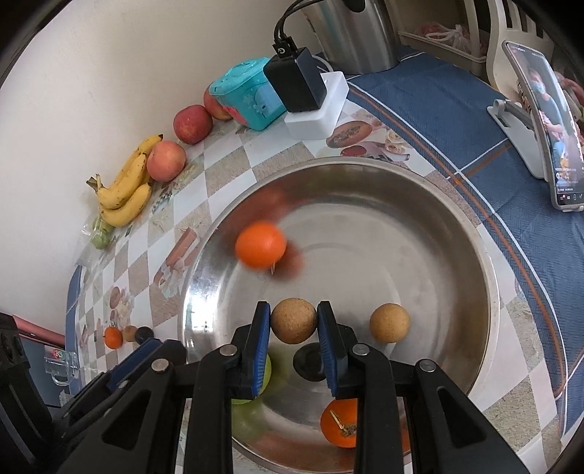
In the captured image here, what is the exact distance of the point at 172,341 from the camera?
0.393 feet

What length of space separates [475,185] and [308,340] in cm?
19.1

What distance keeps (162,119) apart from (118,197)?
188 millimetres

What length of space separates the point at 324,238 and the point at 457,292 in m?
0.112

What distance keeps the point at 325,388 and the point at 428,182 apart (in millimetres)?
162

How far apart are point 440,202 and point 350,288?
0.291 feet

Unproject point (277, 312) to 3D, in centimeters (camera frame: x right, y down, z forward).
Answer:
(-0.7, 3.3, 11.8)

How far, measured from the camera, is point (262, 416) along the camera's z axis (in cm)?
14.1

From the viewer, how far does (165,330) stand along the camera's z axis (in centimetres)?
22.5

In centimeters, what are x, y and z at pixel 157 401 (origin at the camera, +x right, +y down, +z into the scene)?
(-4.2, 4.7, 4.9)

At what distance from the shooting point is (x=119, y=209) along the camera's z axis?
0.351 meters

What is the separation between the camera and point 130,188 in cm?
32.5

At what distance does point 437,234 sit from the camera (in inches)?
5.07

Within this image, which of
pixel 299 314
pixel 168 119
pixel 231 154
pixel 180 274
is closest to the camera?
pixel 299 314

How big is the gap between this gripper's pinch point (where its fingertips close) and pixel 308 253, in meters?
0.066

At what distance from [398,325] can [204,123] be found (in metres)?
0.406

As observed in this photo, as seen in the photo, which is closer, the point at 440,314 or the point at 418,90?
the point at 440,314

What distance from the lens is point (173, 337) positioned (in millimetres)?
215

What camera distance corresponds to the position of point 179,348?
120 millimetres

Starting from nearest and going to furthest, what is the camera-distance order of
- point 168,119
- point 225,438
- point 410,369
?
point 225,438 < point 410,369 < point 168,119

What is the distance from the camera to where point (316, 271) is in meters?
0.176

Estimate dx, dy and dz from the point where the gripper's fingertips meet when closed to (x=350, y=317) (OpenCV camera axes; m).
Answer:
(0.042, 0.011, 0.022)

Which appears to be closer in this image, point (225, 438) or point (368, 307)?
point (225, 438)

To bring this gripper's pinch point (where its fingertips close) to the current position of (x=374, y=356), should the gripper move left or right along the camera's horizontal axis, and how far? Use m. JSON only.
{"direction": "right", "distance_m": 0.030}

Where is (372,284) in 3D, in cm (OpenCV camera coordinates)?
(5.9, 2.4, 15.3)

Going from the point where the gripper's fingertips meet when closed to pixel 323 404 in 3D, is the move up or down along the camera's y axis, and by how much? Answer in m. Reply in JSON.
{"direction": "down", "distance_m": 0.075}

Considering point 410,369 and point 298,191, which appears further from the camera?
point 298,191
